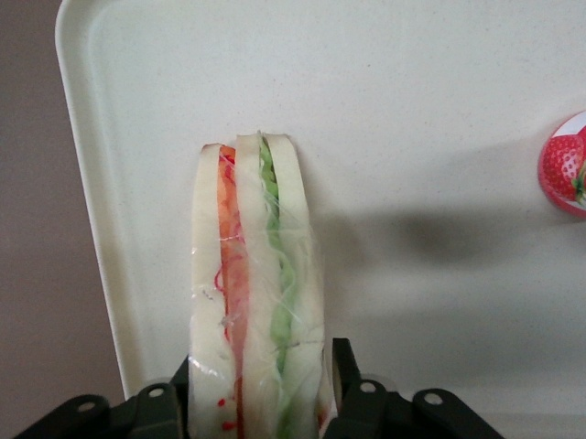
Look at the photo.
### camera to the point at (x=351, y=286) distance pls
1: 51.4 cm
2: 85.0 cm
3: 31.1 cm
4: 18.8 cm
4

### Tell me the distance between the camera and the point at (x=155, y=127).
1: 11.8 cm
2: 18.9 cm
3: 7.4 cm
2

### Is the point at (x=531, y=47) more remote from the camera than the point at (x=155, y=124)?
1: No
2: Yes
1

